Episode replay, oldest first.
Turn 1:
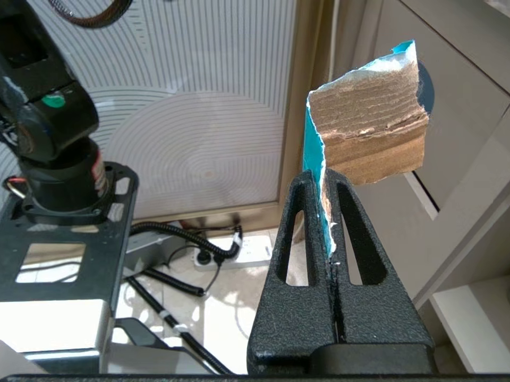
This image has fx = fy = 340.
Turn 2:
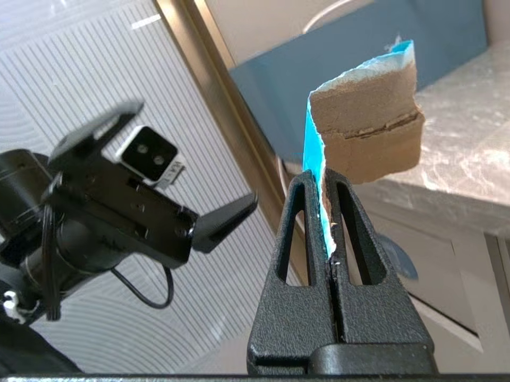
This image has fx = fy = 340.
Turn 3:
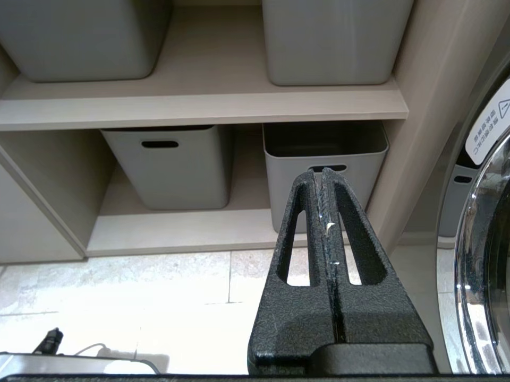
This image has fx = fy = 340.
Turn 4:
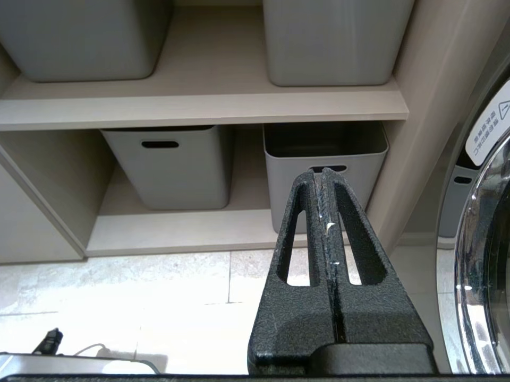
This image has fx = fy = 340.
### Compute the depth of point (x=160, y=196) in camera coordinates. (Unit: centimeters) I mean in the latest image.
about 91.2 centimeters

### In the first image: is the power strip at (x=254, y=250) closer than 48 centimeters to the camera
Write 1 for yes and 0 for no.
0

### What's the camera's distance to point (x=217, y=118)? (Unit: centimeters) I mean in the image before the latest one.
about 59.4 centimeters

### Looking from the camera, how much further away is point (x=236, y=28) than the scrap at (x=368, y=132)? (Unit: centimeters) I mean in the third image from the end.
about 50.7 centimeters

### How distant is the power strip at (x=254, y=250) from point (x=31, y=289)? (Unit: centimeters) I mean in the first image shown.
about 72.2 centimeters

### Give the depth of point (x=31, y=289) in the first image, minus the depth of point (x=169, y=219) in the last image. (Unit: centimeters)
-53.9 centimeters

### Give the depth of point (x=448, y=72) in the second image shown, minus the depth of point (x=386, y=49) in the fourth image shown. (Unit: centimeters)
11.2 centimeters

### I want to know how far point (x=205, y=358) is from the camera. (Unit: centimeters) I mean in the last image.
about 77.5 centimeters

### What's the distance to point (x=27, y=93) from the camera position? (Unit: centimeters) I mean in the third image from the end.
about 67.9 centimeters

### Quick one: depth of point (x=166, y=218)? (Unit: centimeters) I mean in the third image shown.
about 96.7 centimeters

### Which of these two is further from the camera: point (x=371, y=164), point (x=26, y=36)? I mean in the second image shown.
point (x=26, y=36)

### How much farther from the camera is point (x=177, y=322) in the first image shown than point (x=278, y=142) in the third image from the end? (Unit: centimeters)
32.1 centimeters

